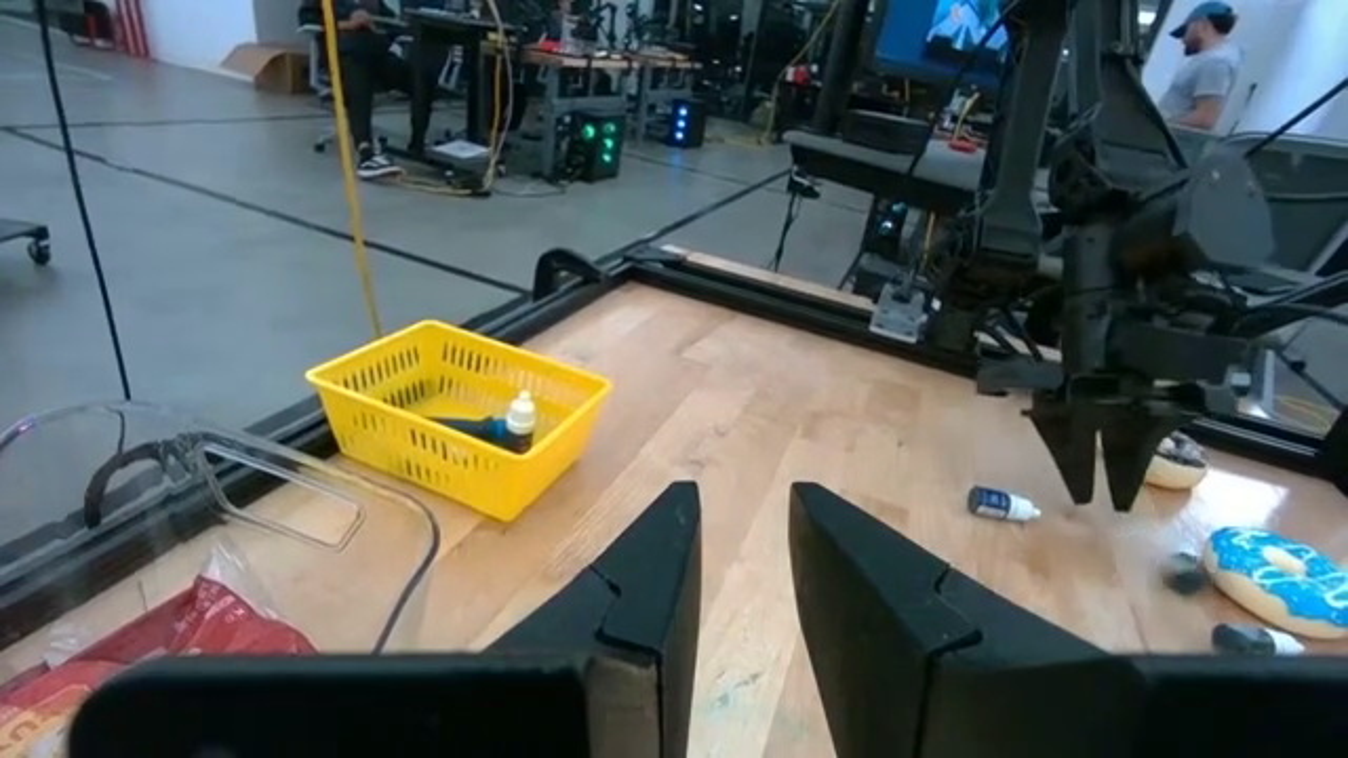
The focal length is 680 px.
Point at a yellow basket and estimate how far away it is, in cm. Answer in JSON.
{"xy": [437, 371], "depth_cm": 48.9}
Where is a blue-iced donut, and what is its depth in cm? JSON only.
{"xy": [1275, 575], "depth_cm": 42.4}
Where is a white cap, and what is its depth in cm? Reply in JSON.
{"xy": [521, 417], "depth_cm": 42.8}
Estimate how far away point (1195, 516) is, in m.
0.531
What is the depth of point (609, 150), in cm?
485.0
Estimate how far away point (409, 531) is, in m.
0.381
